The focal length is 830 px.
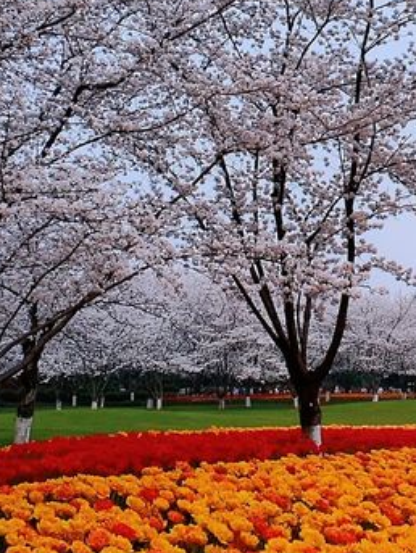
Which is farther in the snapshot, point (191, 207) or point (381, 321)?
point (381, 321)

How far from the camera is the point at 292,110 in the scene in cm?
1005

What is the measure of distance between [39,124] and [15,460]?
141 inches

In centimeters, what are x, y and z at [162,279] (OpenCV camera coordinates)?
(-48, 1, 926)

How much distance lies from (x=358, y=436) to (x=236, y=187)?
4.10 metres

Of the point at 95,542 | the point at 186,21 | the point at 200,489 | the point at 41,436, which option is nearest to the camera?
the point at 95,542

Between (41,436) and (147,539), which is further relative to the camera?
(41,436)

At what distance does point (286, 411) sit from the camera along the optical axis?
37.1m

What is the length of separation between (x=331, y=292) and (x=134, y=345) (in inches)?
1553

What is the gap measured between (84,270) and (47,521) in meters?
8.05

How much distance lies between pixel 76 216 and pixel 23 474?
9.07 feet

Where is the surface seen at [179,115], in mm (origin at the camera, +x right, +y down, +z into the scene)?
(-317, -1805, 9206)

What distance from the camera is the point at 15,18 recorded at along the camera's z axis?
8.17m

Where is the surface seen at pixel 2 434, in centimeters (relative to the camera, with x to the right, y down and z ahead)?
(-585, 442, 2588)

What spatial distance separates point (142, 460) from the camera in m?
7.53

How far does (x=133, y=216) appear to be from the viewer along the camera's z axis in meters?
8.77

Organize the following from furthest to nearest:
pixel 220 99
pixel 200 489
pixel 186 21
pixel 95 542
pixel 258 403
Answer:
pixel 258 403 > pixel 220 99 > pixel 186 21 > pixel 200 489 > pixel 95 542

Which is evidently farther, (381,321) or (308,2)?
(381,321)

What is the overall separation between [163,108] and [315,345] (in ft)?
111

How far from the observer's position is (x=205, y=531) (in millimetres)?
4768

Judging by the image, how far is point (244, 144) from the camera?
969 centimetres

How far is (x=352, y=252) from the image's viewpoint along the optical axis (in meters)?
12.6

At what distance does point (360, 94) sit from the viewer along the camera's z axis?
499 inches
